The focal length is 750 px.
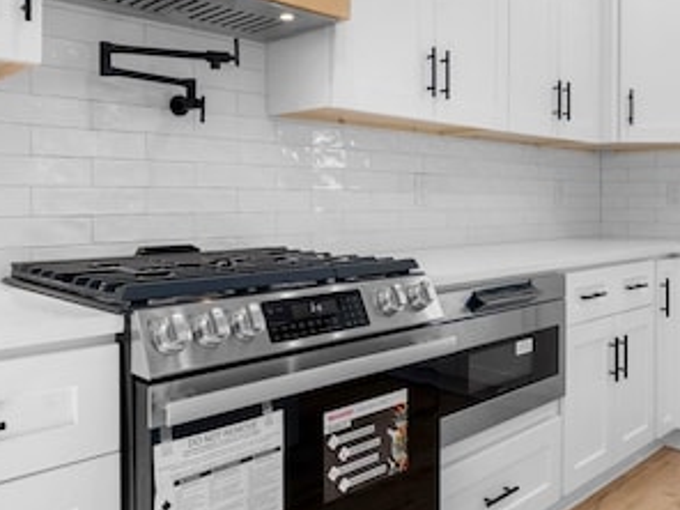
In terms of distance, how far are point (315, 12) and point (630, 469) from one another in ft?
7.63

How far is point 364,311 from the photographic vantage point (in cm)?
165

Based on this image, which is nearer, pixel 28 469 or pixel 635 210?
pixel 28 469

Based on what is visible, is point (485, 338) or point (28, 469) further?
point (485, 338)

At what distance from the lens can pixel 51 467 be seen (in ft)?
4.10

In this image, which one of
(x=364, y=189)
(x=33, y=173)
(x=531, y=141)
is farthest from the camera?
(x=531, y=141)

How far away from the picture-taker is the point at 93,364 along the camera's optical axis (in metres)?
1.29

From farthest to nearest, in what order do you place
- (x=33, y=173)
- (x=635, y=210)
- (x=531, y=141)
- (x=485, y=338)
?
1. (x=635, y=210)
2. (x=531, y=141)
3. (x=485, y=338)
4. (x=33, y=173)

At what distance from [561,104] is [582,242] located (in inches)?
31.9

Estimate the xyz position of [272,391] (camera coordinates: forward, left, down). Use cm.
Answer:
(145, 13, 26)

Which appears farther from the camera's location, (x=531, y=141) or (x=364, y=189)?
(x=531, y=141)

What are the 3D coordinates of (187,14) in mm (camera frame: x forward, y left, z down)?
(2012, 418, -661)

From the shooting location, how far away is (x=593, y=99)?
3359 millimetres

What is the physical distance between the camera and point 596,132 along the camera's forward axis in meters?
3.40

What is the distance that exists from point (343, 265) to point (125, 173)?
28.4 inches

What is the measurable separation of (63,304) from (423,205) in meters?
1.77

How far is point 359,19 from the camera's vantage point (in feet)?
7.21

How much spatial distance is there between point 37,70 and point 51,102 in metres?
0.09

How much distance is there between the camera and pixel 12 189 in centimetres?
184

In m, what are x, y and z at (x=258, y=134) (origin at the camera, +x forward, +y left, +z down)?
(2.36, 0.26, -0.39)

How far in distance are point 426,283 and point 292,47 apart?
909 mm

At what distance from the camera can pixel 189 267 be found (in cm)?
167

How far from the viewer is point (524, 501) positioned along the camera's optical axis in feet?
7.98
